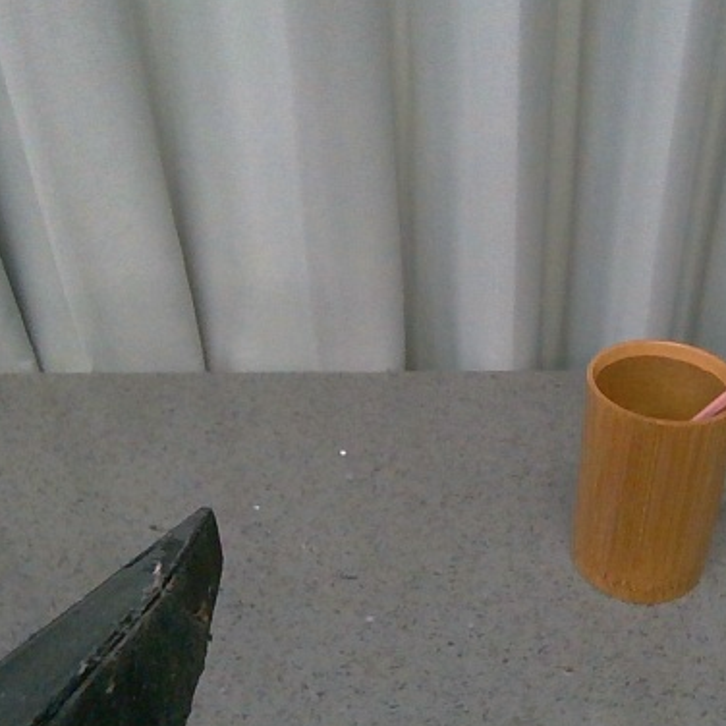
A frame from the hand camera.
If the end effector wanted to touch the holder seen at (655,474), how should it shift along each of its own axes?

0.091 meters right, then 0.175 meters down, then 0.230 meters forward

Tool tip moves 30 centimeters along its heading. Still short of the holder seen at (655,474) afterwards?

no

